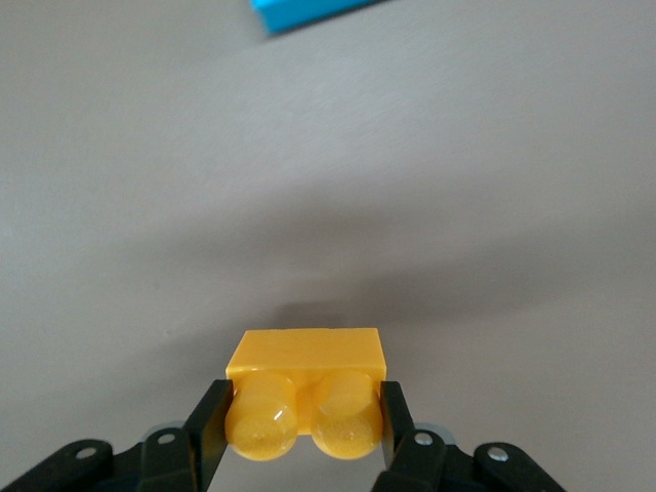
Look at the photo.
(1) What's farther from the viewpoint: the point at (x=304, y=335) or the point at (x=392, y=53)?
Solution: point at (x=392, y=53)
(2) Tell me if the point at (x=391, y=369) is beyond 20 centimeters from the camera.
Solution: yes
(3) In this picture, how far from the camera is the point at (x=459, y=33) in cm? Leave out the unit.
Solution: 21.2
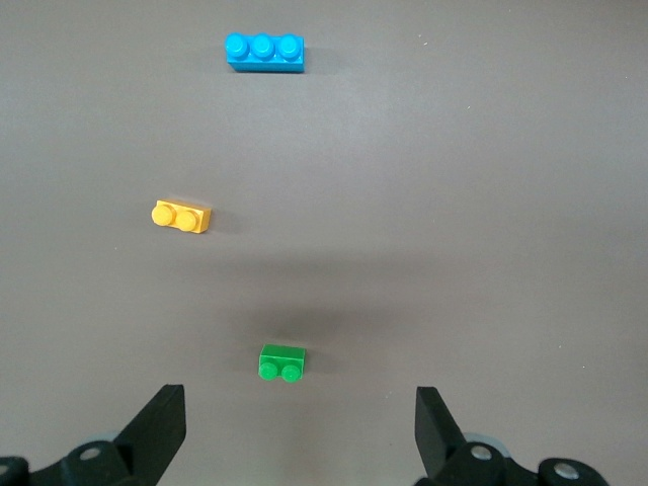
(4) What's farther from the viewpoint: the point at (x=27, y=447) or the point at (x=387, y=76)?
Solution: point at (x=27, y=447)
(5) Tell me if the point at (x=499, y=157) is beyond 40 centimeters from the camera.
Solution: yes
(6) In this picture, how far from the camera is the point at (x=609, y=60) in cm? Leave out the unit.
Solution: 51.6
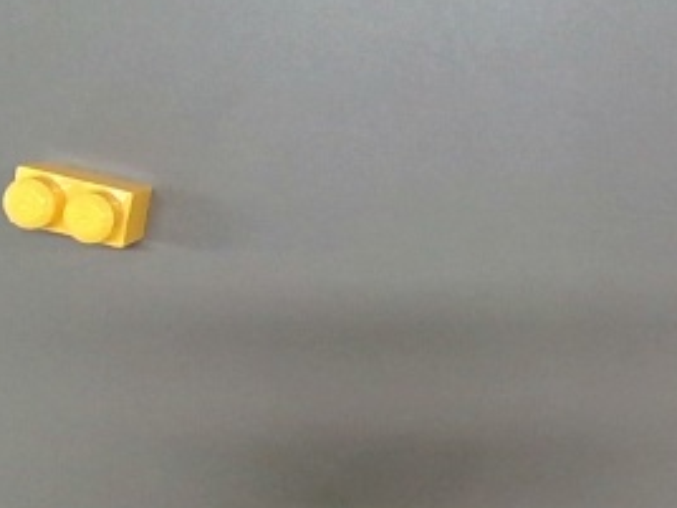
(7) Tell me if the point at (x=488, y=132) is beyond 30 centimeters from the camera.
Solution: yes
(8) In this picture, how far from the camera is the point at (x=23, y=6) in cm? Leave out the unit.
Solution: 55.8
